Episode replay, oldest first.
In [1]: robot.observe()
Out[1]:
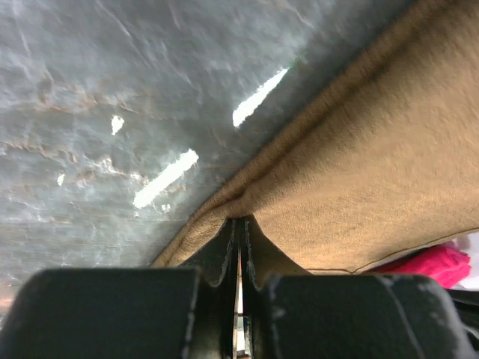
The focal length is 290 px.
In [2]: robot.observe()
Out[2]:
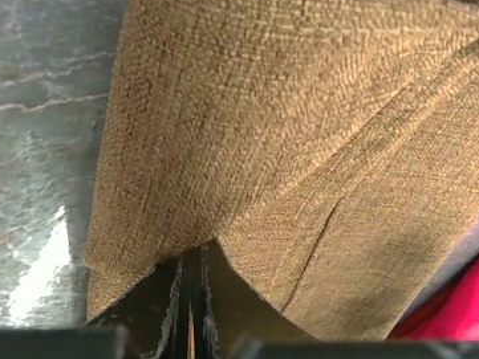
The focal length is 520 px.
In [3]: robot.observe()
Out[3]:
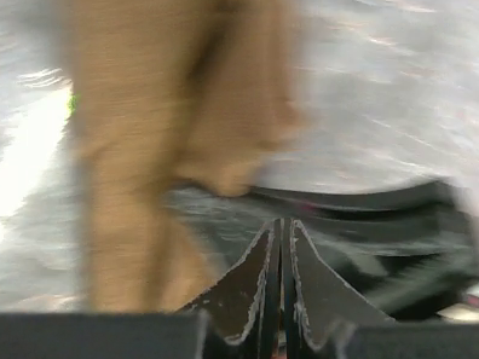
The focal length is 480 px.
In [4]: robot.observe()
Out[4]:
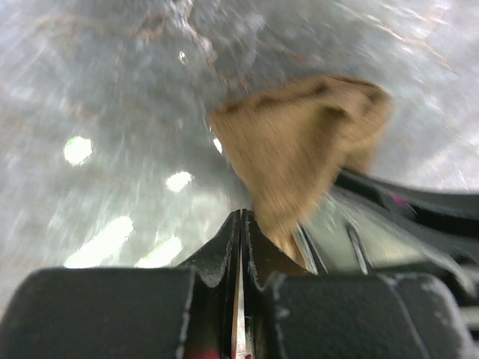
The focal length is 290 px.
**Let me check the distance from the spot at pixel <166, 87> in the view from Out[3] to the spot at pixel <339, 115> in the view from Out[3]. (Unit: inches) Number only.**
4.5

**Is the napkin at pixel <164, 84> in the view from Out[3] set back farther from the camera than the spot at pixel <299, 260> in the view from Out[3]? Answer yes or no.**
yes

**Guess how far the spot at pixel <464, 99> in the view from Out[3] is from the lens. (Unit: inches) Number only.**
12.7

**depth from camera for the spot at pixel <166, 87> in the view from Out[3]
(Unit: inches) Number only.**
7.8

